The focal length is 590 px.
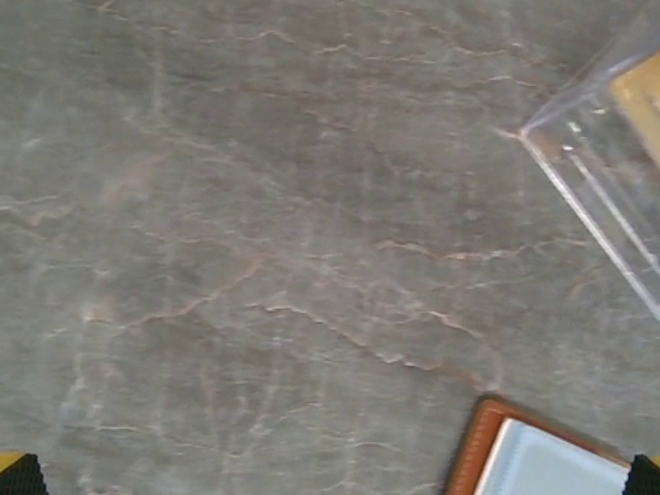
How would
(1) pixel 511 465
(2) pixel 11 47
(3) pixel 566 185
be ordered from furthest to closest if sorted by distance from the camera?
(3) pixel 566 185
(1) pixel 511 465
(2) pixel 11 47

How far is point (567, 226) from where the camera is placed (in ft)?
0.81

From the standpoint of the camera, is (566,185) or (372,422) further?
(566,185)

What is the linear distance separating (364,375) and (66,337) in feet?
0.34

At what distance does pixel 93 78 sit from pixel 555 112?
180mm

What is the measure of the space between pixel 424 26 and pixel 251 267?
0.384 ft

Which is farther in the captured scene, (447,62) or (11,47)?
(447,62)

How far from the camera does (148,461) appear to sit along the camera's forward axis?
0.642ft

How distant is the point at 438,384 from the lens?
226 millimetres

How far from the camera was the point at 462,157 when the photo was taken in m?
0.24

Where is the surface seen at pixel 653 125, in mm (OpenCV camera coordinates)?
(123, -46, 226)

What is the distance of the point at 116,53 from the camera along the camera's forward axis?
202 millimetres

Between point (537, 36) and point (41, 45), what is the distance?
191 mm

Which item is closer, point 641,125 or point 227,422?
point 227,422

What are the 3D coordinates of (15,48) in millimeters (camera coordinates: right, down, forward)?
(-103, -65, 193)

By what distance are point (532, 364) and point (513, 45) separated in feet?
0.43

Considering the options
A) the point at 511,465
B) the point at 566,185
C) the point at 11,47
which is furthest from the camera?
the point at 566,185

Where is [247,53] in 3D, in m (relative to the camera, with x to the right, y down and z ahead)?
(-0.030, -0.070, 0.214)

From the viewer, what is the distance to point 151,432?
0.20 m

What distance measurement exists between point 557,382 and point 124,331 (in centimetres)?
17.0

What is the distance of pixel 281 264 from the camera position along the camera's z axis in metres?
0.21

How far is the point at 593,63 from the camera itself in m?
0.25

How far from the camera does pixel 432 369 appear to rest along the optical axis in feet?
0.74
